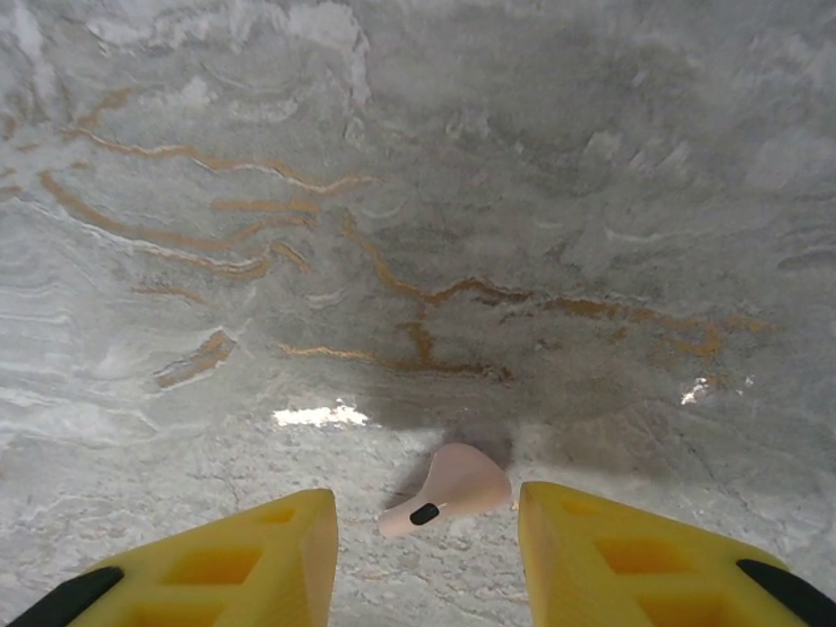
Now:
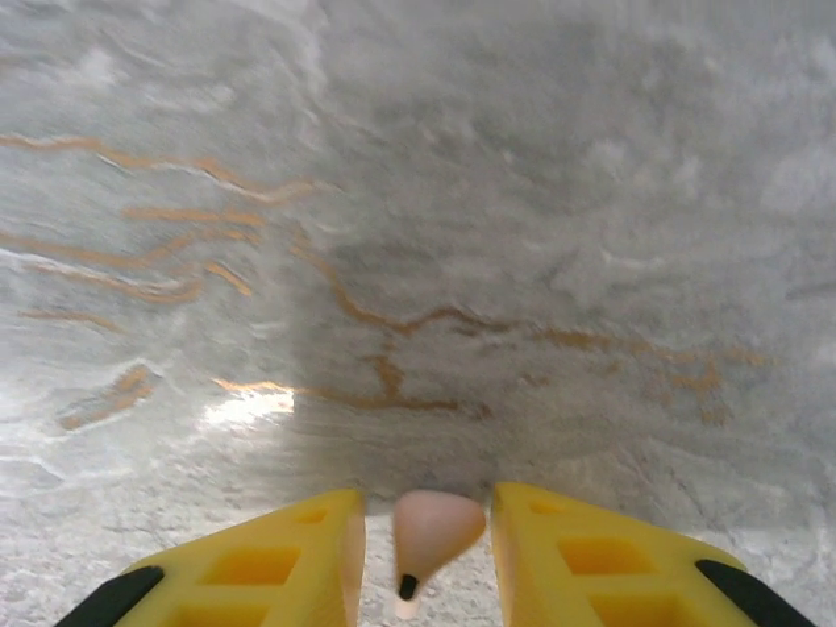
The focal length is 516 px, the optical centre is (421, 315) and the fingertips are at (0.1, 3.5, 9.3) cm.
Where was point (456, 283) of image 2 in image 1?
[478, 259]
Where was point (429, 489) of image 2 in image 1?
[457, 447]
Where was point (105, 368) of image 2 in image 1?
[193, 334]
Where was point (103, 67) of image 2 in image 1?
[200, 91]
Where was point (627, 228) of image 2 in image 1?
[626, 207]
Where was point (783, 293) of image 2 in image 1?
[776, 263]
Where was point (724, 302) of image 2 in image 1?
[720, 273]
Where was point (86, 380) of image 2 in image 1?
[178, 344]
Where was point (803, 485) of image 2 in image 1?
[812, 450]
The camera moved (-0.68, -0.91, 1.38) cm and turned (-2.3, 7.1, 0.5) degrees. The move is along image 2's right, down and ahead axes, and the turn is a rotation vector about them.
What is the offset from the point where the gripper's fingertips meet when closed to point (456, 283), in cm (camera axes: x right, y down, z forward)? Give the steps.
In image 1: (478, 259)
Lens distortion: small
Corrected for the turn = (478, 259) rotated by (2.3, -7.1, -0.5) degrees = (413, 238)
Parallax in y = 238 - 283 = -45 px
Pixels from centre = 238 - 315 = -77 px
Depth = (focal length · move down - pixels from centre · move ahead) / parallax = (516 · (-0.91) - (-77) · 1.38) / (-45) = (-469.56 - (-106.26)) / (-45) = -363.3 / (-45) = 8.1 cm
Right of the camera = (x - centre x) · depth / focal length = (456 - 421) · 8.1 / 516 = 0.5 cm
Down from the camera = (y - centre y) · depth / focal length = (283 - 315) · 8.1 / 516 = -0.5 cm
Offset = (right, down, depth) - fingertips = (0.5, -0.5, 8.1) - (0.1, 3.5, 9.3) = (0.4, -4.0, -1.2) cm
Between the fingers? no
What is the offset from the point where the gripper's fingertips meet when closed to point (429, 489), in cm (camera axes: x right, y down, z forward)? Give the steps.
In image 1: (457, 447)
Lens distortion: small
Corrected for the turn = (457, 447) rotated by (2.3, -7.1, -0.5) degrees = (394, 425)
Parallax in y = 425 - 489 = -64 px
Pixels from centre = 425 - 315 = 110 px
Depth = (focal length · move down - pixels from centre · move ahead) / parallax = (516 · (-0.91) - 110 · 1.38) / (-64) = (-469.56 - 151.8) / (-64) = -621.36 / (-64) = 9.7 cm
Right of the camera = (x - centre x) · depth / focal length = (429 - 421) · 9.7 / 516 = 0.2 cm
Down from the camera = (y - centre y) · depth / focal length = (489 - 315) · 9.7 / 516 = 3.3 cm
Offset = (right, down, depth) - fingertips = (0.2, 3.3, 9.7) - (0.1, 3.5, 9.3) = (0.1, -0.2, 0.4) cm
Between the fingers? yes
